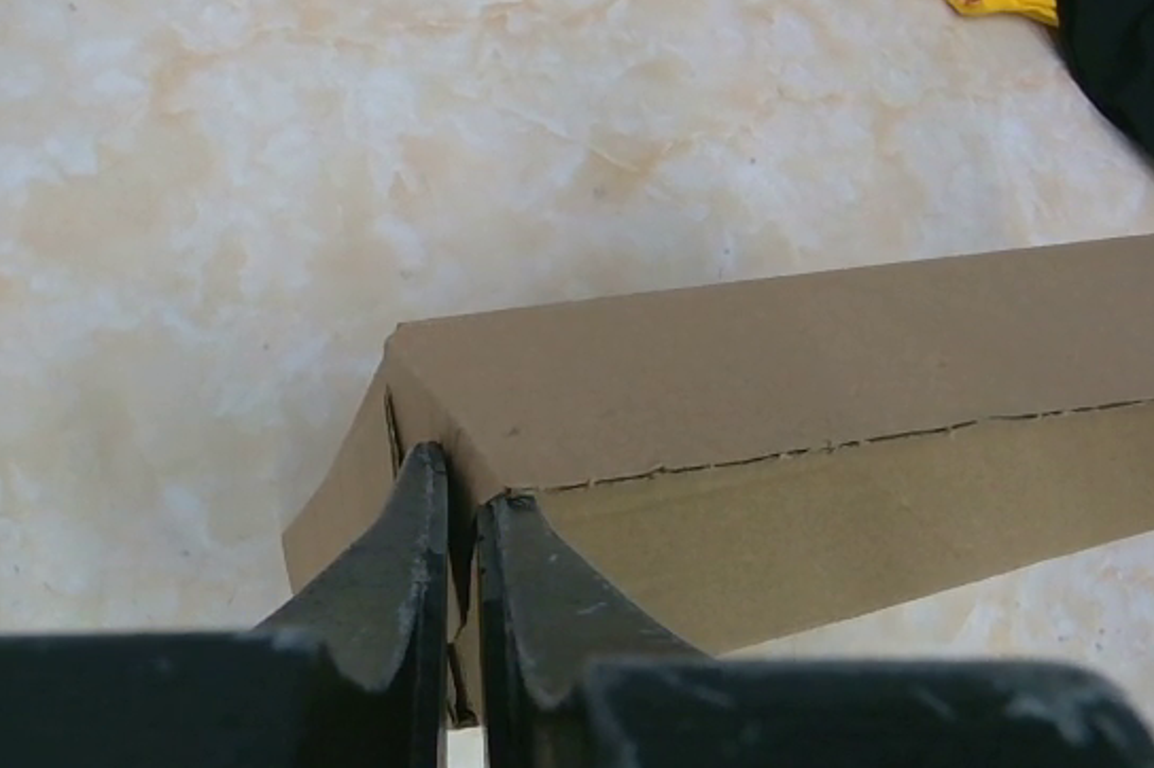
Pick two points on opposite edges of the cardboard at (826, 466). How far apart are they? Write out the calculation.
True span ≈ 6.9 cm
Edge pixels: (804, 277), (844, 616)
Apparent span = √((844 − 804)² + (616 − 277)²) = 341 px
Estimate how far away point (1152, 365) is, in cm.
17.7
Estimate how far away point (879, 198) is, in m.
0.46
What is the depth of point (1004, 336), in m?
0.18
